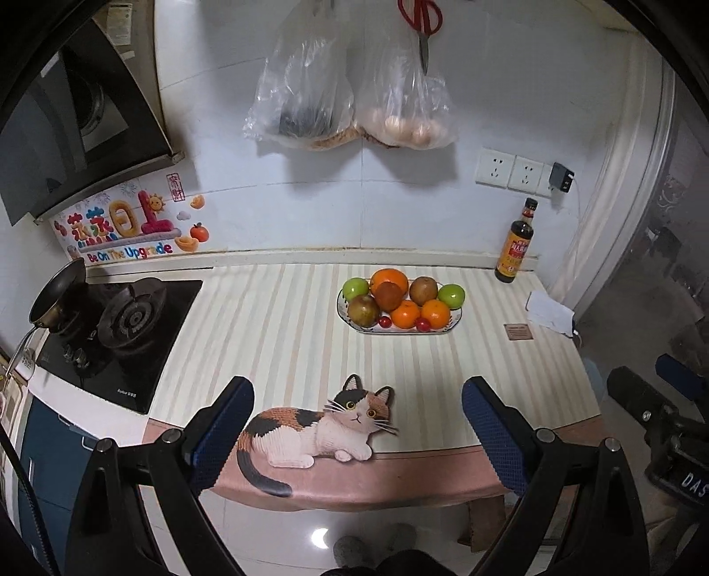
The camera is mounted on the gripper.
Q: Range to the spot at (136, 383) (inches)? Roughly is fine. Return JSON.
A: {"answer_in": 17}
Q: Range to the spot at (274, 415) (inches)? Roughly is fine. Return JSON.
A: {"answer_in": 17}
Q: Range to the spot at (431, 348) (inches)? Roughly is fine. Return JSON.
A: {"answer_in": 21}
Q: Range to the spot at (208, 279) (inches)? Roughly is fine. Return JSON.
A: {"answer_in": 26}
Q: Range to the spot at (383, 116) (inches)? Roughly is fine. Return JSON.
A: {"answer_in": 14}
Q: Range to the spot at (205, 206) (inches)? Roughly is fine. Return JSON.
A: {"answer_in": 23}
